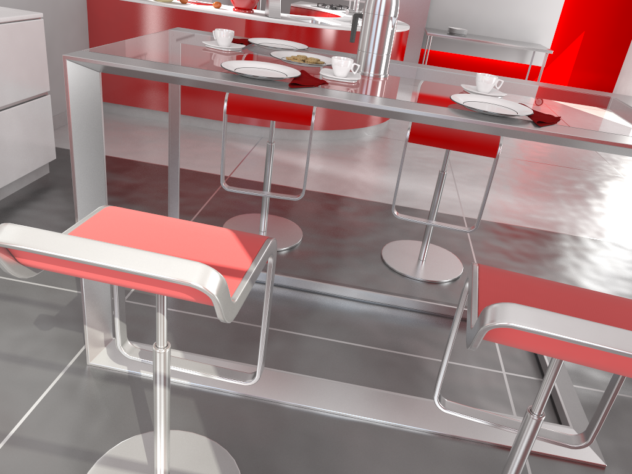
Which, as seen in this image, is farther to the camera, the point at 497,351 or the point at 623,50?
the point at 623,50

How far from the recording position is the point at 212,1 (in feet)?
22.3

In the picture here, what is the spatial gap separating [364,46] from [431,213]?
120 centimetres

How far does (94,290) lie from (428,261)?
164 cm

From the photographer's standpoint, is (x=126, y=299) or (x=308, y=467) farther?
(x=126, y=299)

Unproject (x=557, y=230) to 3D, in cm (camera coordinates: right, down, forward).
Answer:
(149, -4, 339)

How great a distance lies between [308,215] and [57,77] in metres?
2.16

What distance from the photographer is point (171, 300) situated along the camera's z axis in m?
2.22

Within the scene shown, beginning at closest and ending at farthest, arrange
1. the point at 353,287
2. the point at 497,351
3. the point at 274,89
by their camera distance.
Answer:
the point at 274,89
the point at 497,351
the point at 353,287

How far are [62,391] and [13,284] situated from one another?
2.25 feet

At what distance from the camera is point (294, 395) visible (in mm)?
1791

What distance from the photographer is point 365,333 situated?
2179 millimetres

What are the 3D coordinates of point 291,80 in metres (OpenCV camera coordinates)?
(-0.06, -0.42, 1.45)

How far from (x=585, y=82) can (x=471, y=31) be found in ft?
6.08

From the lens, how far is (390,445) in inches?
66.1

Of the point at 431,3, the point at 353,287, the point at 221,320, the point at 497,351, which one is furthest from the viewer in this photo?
the point at 431,3

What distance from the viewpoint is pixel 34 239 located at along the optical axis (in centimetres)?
86

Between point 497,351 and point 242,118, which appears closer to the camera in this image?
point 497,351

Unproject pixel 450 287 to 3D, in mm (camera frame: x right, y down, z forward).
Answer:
(639, 238, 2594)

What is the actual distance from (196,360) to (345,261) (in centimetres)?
104

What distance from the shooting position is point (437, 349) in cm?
214

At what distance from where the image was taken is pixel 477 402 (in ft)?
6.25

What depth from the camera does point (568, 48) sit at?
7625 mm
